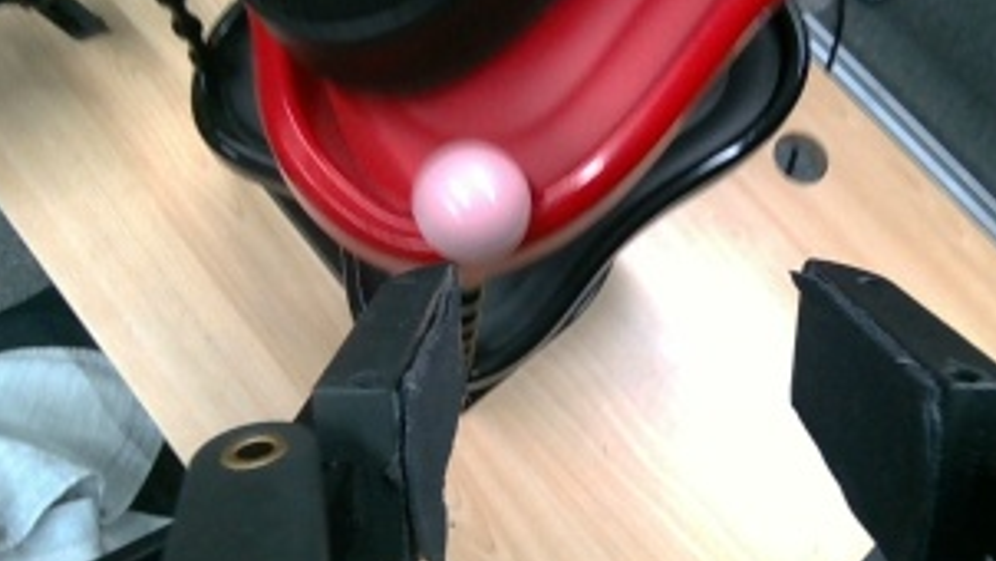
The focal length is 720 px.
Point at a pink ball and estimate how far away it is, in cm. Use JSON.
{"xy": [469, 202], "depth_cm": 19.1}
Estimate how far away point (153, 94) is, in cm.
54.3
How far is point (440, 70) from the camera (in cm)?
21.9
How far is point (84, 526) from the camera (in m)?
0.440
